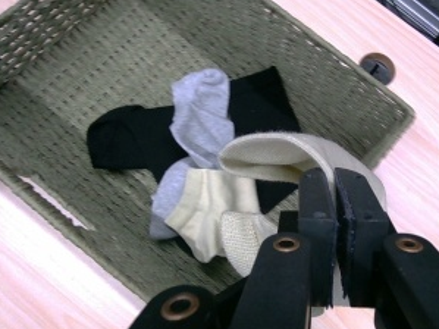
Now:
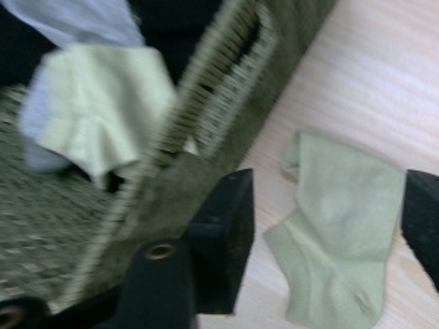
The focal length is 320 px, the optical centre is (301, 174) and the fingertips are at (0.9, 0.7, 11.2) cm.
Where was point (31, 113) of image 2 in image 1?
[161, 200]
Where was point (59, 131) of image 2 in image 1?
[180, 216]
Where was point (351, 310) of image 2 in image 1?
out of view
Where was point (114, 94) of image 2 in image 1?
[227, 202]
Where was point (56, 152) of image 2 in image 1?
[173, 228]
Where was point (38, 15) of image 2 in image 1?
[187, 141]
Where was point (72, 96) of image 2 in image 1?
[198, 197]
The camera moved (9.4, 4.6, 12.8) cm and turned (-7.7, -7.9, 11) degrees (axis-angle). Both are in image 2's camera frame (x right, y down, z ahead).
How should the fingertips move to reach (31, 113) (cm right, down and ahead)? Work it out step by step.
In image 1: (161, 200)
Lens distortion: small
Without the rotation = (161, 200) rotated by (7.7, 7.9, -11) degrees = (214, 178)
Shift in x = 214 - 31 = 183 px
Pixels from centre = 214 - 301 = -87 px
Depth = (focal length * move right - pixels from centre * move ahead) / shift = (320 * 9.4 - (-87) * 12.8) / 183 = (3008 - (-1113.6)) / 183 = 4121.6 / 183 = 22.5 cm
Right of the camera: about -19.2 cm
Down from the camera: about -4.3 cm
Offset = (right, down, depth) - fingertips = (-19.2, -4.3, 22.5) - (0.9, 0.7, 11.2) = (-20.1, -5.0, 11.3) cm
Between the fingers? no
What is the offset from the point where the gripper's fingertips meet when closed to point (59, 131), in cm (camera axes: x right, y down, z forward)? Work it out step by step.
In image 1: (180, 216)
Lens distortion: small
Without the rotation = (180, 216) rotated by (7.7, 7.9, -11) degrees = (235, 189)
Shift in x = 235 - 59 = 176 px
Pixels from centre = 235 - 301 = -66 px
Depth = (focal length * move right - pixels from centre * move ahead) / shift = (320 * 9.4 - (-66) * 12.8) / 176 = (3008 - (-844.8)) / 176 = 3852.8 / 176 = 21.9 cm
Right of the camera: about -16.8 cm
Down from the camera: about -3.0 cm
Offset = (right, down, depth) - fingertips = (-16.8, -3.0, 21.9) - (0.9, 0.7, 11.2) = (-17.7, -3.7, 10.7) cm
Between the fingers? no
